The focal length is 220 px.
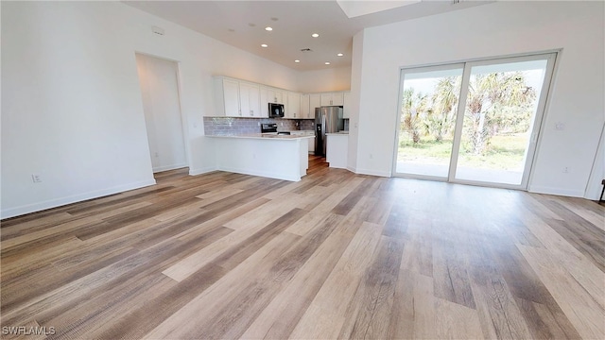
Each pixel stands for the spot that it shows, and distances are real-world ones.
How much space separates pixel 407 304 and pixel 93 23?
5.19 meters

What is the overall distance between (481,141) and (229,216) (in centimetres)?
461

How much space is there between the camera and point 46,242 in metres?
2.18

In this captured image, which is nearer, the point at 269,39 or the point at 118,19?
the point at 118,19

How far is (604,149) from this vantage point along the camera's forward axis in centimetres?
323

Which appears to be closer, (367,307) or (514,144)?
(367,307)

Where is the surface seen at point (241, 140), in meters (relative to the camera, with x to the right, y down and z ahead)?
(-1.39, -0.68, 4.95)

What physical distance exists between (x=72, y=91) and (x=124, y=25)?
1362 millimetres

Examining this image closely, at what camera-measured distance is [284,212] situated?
9.56 ft

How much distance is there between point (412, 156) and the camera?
4746 millimetres

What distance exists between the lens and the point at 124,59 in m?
3.60

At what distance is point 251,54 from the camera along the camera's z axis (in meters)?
5.95

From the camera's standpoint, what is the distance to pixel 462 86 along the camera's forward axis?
3.98 meters

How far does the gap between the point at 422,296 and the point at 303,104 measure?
285 inches

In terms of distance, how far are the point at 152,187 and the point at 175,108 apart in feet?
7.90

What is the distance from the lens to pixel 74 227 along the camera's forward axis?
2488 mm

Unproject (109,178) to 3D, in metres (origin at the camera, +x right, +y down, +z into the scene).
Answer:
(-3.20, 0.13, 3.60)

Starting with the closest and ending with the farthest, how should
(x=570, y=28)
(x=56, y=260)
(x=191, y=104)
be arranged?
1. (x=56, y=260)
2. (x=570, y=28)
3. (x=191, y=104)

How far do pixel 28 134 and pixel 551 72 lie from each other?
7.55m

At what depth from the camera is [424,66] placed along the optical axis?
4.21 meters

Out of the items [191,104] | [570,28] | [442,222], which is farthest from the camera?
[191,104]

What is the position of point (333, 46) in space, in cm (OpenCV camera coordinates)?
(76, -306, 539)
